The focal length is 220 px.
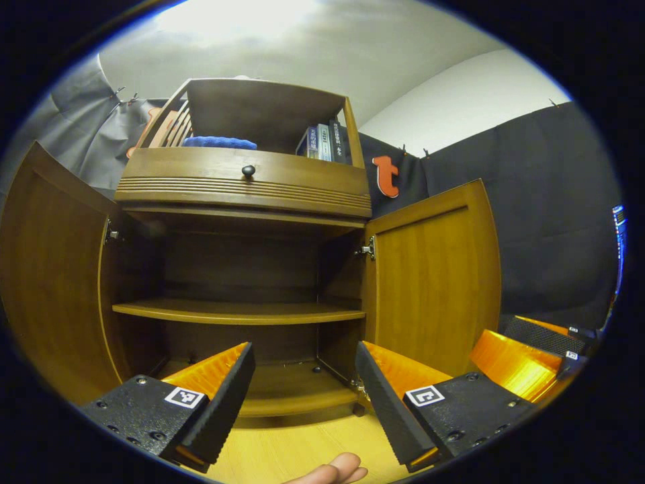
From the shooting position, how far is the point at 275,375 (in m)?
0.51

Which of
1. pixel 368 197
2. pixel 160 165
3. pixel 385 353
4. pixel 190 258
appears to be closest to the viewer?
pixel 385 353

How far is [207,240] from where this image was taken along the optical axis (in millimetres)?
602

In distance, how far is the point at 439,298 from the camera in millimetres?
258

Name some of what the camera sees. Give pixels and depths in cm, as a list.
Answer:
- shoe cabinet [242,269]: 63.0 cm

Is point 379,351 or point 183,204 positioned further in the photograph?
point 183,204

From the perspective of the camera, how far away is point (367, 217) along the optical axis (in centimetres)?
42.8

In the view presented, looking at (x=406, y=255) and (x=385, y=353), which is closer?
(x=385, y=353)

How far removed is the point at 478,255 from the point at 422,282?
10.1cm

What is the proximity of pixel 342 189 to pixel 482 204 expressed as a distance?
271 mm

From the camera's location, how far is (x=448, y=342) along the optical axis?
0.23 meters

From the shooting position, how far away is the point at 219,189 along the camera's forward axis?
12.86 inches

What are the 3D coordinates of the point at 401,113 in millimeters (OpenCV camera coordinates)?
(760, -1337, 1565)

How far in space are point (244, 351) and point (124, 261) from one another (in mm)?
378

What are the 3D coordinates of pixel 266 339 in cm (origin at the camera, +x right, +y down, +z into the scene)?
(-17.2, 35.2, 59.9)

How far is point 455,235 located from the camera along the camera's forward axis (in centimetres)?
24.9

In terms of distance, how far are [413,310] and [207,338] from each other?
0.60 m

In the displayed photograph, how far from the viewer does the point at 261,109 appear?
23.35 inches
